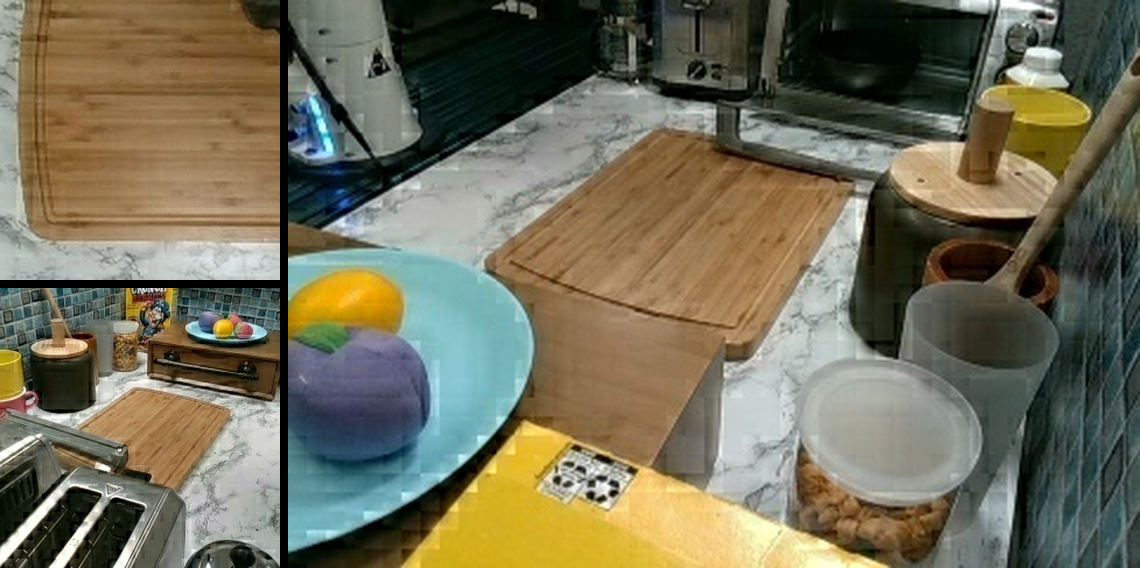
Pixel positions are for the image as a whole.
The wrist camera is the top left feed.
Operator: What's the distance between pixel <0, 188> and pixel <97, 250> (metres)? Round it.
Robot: Somewhere around 0.11 metres.
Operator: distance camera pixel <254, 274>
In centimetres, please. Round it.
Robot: Somewhere near 58 centimetres.
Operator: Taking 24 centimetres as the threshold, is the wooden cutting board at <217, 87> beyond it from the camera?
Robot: yes
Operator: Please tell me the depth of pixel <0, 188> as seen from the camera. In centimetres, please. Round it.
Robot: Close to 62 centimetres.
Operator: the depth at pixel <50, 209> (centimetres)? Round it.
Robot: Close to 60 centimetres.
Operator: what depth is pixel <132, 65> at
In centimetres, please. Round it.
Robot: It's roughly 60 centimetres from the lens.
